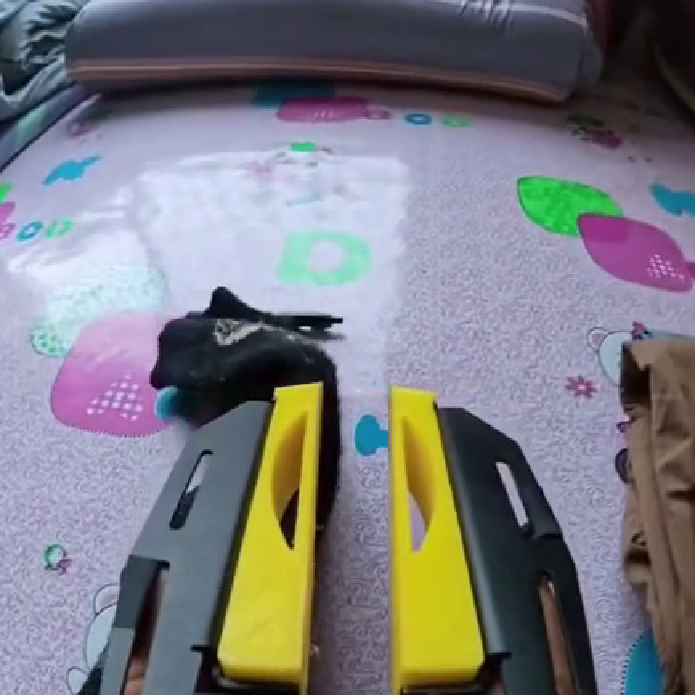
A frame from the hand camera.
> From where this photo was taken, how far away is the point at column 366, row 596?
approximately 27.7 cm
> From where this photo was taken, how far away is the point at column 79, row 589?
approximately 27.4 cm
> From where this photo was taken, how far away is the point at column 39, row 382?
approximately 39.9 cm
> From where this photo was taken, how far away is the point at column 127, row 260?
approximately 51.1 cm
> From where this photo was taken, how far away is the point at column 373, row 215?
approximately 54.0 cm
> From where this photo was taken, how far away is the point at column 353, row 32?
approximately 74.2 cm
